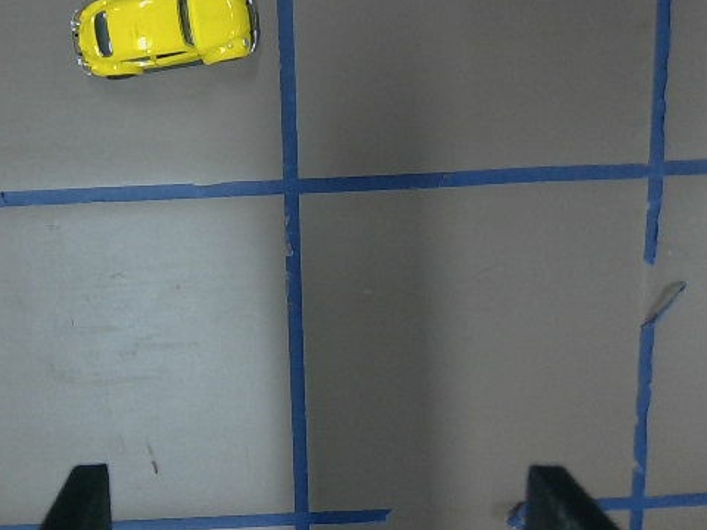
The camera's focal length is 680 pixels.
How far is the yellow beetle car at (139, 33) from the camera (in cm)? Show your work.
Physical size ≈ 11.5 cm
Edges: (73, 45), (256, 14)
Apparent size = √((256 − 73)² + (45 − 14)²) = 186 px
Distance from the camera = focal length × physical size ÷ apparent size = 680 × 11.5 ÷ 186 = 42.0 cm
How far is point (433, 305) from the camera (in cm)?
46.7
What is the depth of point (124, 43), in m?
0.406
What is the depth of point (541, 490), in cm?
13.7
